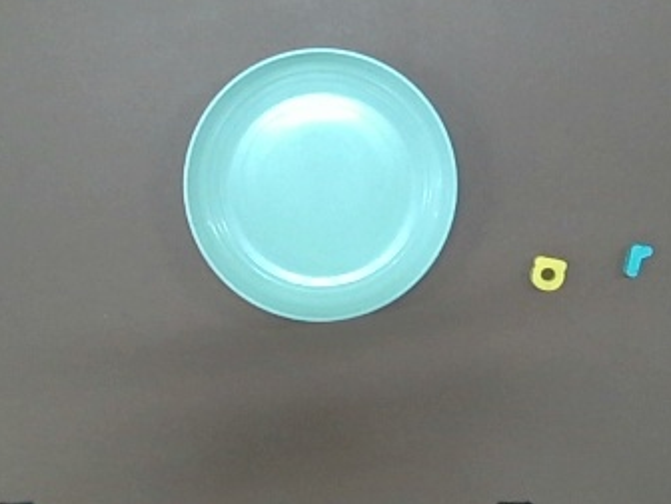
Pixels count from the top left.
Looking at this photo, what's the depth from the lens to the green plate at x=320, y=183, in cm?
57.4 cm from the camera.
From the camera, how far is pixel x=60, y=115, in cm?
57.0 cm, roughly.
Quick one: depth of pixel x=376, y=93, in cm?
Close to 55.9 cm.
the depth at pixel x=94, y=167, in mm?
I'd estimate 576 mm.
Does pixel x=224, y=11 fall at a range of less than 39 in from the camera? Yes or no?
Yes
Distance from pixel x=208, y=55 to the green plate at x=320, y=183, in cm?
Just about 12.6 cm.
